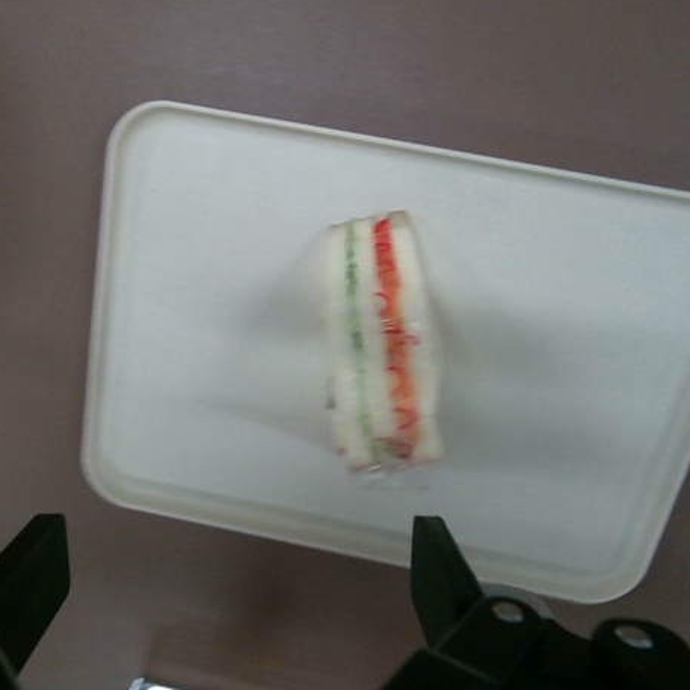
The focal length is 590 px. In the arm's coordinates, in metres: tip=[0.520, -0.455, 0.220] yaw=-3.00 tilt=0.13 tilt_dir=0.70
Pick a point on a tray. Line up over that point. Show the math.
Tray: at (210, 269)
Going straight down, the gripper lands at: (305, 338)
Offset right in the image ≈ -0.058 m
Offset up in the image ≈ 0.044 m
Image right, in the arm's axes = (cos(yaw), sin(yaw)) = (cos(-3.00), sin(-3.00)) = (-0.990, -0.141)
Image up, in the arm's axes = (-sin(yaw), cos(yaw)) = (0.141, -0.990)
Move = offset right × image right + offset up × image up = -0.058 × (-0.990, -0.141) + 0.044 × (0.141, -0.990) = (0.064, -0.035) m
Goal = tip + move = (0.520, -0.455) + (0.064, -0.035) = (0.584, -0.490) m
Distance to move = √(0.064² + (-0.035)²) = 0.073 m
Lined up before moving (within 0.02 m)? 0.073 ≥ 0.02, so no
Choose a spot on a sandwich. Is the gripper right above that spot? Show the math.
Sandwich: at (384, 341)
Going straight down, the gripper lands at: (305, 338)
Offset right in the image ≈ 0.046 m
Offset up in the image ≈ 0.012 m
Image right, in the arm's axes = (cos(yaw), sin(yaw)) = (cos(-3.00), sin(-3.00)) = (-0.990, -0.141)
Image up, in the arm's axes = (-sin(yaw), cos(yaw)) = (0.141, -0.990)
Move = offset right × image right + offset up × image up = 0.046 × (-0.990, -0.141) + 0.012 × (0.141, -0.990) = (-0.044, -0.018) m
Goal = tip + move = (0.520, -0.455) + (-0.044, -0.018) = (0.476, -0.473) m
Distance to move = √((-0.044)² + (-0.018)²) = 0.048 m
Lined up (within 0.02 m)? 0.048 ≥ 0.02, so no
